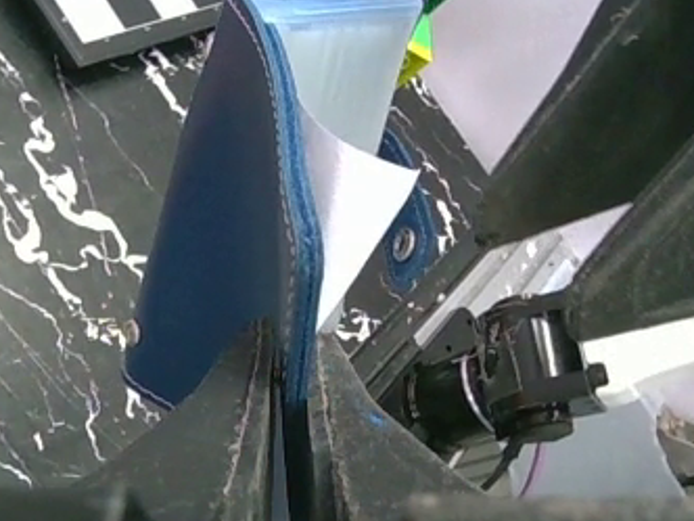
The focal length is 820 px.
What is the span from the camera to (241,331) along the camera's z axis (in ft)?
0.479

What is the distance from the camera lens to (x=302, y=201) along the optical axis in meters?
0.122

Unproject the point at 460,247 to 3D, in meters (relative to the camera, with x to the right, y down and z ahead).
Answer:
(0.098, -0.011, 0.716)

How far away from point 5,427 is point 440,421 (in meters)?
0.290

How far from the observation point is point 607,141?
0.649 feet

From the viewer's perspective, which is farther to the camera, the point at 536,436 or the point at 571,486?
the point at 571,486

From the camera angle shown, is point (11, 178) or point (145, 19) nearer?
point (11, 178)

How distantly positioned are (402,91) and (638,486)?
417 millimetres

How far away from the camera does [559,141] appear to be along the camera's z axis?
0.635 ft

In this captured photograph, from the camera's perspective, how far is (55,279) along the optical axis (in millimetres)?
451

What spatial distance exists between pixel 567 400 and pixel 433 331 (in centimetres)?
17.2

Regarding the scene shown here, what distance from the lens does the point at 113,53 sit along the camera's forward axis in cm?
51.6

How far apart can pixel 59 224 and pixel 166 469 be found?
414 mm

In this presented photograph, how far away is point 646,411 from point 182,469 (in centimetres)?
80.3

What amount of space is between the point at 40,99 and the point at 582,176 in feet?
1.270

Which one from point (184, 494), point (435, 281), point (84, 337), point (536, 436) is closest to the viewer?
point (184, 494)

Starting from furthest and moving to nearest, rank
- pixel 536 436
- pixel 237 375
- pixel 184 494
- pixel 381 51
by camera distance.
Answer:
pixel 536 436
pixel 381 51
pixel 237 375
pixel 184 494

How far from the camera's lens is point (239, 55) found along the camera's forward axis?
0.152 m

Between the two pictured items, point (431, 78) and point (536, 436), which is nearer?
point (536, 436)

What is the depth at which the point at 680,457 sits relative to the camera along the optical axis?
0.814m

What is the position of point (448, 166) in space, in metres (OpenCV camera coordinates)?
(0.091, -0.086, 0.752)

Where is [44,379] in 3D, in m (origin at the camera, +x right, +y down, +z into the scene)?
(-0.160, 0.063, 0.426)

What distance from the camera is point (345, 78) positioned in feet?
0.592
